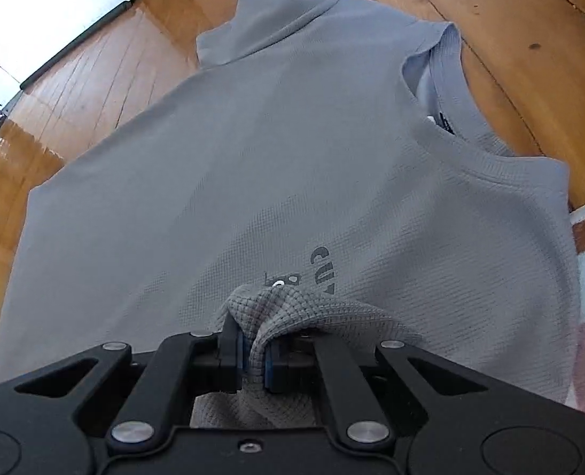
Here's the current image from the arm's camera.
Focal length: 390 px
Q1. which of the spot at (351, 326) and the spot at (24, 119) does the camera see from farther away
A1. spot at (24, 119)

Q2. which of the spot at (311, 356) and the spot at (490, 10) does the camera see from farther away
A2. spot at (490, 10)

Q3. If I'm looking through this camera, how far away is the spot at (260, 200), in m? Digits only.
A3. 0.322

Q4. I want to know how far the spot at (544, 4) is from the camera. [m] Digits only.
A4. 0.285

Q5. How far is the spot at (24, 119) to the spot at (490, 10), in m? Digits only.
A5. 1.255

Q6. In this picture, how far from the camera is the spot at (509, 16), in m? Digits only.
A6. 0.299

